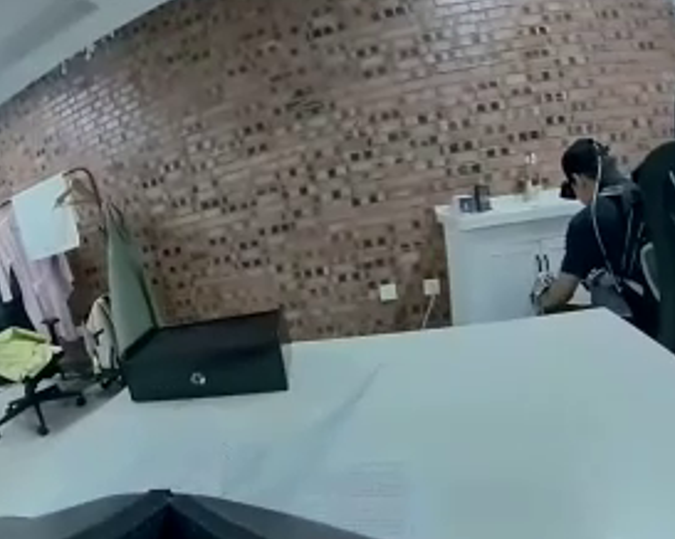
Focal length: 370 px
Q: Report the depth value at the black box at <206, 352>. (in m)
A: I'd estimate 0.476 m.
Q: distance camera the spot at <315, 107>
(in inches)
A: It's about 82.1 in away.
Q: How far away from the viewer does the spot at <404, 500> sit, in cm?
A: Roughly 28.7 cm.
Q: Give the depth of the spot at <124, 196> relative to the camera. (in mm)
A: Around 2222 mm.
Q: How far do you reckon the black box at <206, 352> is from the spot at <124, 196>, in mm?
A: Best guess: 2223 mm.
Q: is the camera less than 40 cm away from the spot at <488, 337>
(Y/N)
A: N
